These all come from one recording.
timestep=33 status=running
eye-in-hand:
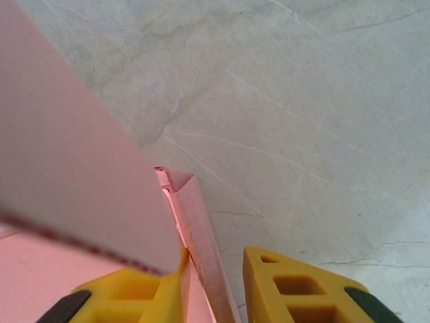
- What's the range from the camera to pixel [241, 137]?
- 11.1 cm
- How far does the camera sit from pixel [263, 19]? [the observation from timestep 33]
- 10.8 cm
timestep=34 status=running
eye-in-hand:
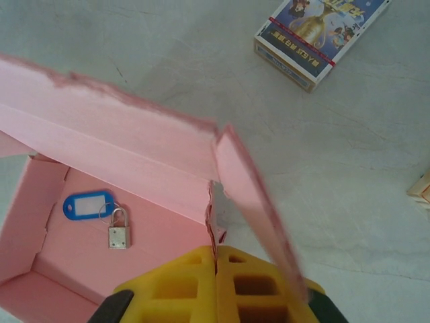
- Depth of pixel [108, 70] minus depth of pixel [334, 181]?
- 4.0 cm
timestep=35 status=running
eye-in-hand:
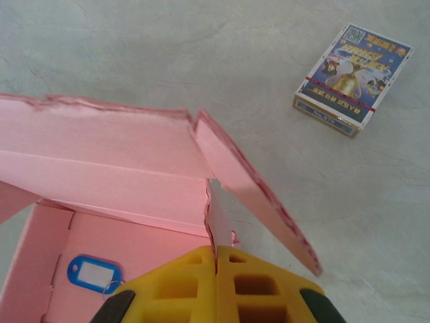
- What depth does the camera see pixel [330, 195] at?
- 20.5 cm
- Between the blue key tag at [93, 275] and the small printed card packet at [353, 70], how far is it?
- 26.8 cm
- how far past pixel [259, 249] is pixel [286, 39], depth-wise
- 5.8 cm
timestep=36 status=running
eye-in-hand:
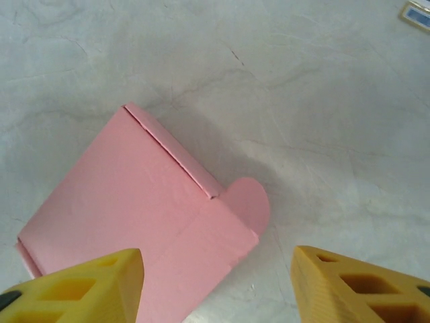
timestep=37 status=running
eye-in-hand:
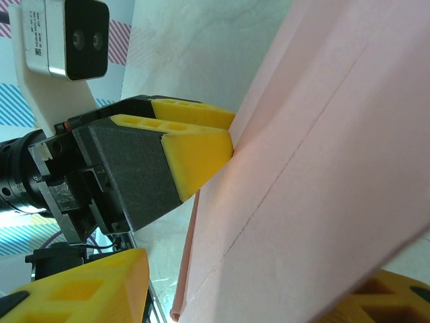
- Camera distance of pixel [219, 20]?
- 25.9 cm
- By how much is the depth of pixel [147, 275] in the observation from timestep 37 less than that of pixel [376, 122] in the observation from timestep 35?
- 12.6 cm
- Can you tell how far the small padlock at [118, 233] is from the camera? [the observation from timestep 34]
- 21.2 cm
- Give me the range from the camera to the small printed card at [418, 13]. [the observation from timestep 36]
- 17.4 cm
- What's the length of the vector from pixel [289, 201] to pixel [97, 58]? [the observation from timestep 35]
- 25.5 cm
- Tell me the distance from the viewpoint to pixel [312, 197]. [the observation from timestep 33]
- 11.1 cm
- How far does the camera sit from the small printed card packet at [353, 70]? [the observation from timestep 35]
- 21.6 cm
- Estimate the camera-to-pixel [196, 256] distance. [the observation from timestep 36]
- 17.1 cm
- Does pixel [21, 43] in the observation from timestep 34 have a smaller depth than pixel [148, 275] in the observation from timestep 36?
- No
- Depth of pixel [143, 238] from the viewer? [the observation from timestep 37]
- 41.9 cm
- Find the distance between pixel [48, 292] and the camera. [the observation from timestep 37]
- 6.4 cm
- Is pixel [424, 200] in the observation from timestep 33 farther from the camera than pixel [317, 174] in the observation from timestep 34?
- No
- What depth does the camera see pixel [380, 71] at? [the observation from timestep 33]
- 10.7 cm
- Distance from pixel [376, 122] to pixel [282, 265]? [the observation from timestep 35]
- 14.1 cm
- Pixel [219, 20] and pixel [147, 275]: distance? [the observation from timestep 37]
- 24.6 cm
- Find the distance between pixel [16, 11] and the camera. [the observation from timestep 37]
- 12.9 cm
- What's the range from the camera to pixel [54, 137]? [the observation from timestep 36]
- 27.6 cm
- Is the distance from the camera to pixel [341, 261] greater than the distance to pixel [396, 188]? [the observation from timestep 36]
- No
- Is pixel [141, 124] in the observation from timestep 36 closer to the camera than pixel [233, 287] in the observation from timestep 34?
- No
